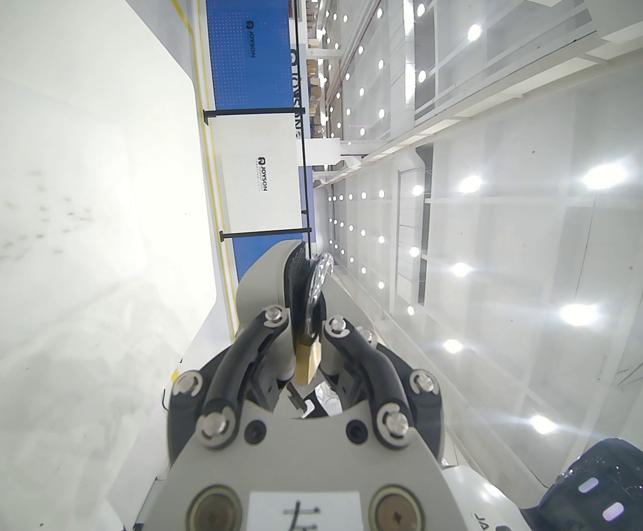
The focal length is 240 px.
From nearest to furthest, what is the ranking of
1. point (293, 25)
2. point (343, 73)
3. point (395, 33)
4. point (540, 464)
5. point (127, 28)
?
point (127, 28) < point (293, 25) < point (540, 464) < point (395, 33) < point (343, 73)

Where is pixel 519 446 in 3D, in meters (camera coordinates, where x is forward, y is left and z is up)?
(5.340, -5.038, -4.407)

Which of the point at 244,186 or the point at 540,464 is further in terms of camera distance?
the point at 540,464

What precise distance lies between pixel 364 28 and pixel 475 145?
630.7cm

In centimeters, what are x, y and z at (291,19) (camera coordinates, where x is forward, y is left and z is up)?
(239.5, 23.5, 262.0)

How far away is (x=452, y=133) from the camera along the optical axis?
6.338 meters

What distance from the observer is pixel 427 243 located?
24.721 feet

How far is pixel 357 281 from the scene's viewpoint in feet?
35.787

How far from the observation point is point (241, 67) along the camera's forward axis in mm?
2508

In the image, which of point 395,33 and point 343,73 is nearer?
point 395,33

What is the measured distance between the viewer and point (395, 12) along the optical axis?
6780mm

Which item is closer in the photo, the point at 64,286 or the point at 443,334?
the point at 64,286

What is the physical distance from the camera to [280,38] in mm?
2444

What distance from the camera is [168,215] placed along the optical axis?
0.438 m

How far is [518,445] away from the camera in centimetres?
537.5

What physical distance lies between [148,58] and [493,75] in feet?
22.843

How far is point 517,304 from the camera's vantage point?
5.299 m

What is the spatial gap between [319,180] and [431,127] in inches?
188.70

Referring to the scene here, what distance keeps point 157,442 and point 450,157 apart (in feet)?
26.500

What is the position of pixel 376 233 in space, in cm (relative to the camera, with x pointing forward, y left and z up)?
(938.3, -248.7, 128.6)

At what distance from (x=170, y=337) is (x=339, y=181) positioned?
10410 millimetres

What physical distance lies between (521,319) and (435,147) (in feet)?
16.802

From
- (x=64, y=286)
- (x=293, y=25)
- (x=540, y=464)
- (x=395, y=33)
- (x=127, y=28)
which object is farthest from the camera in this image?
(x=395, y=33)
